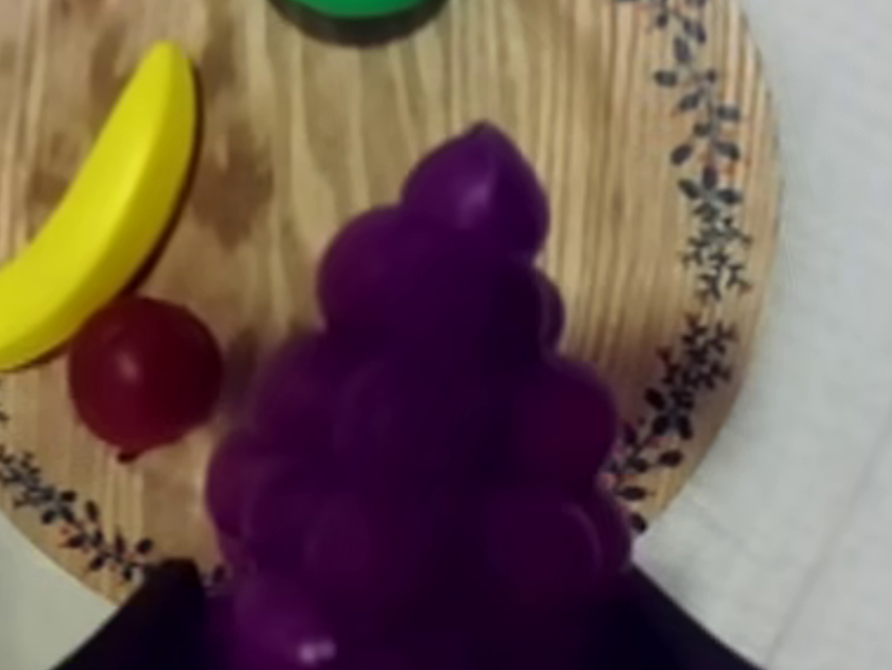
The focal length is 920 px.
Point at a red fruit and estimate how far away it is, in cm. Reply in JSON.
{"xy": [142, 355], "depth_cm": 28.1}
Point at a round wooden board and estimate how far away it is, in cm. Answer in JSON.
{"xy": [581, 48], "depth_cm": 27.5}
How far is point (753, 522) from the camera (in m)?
0.290
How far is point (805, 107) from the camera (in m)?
0.264
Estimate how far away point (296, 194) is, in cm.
30.5
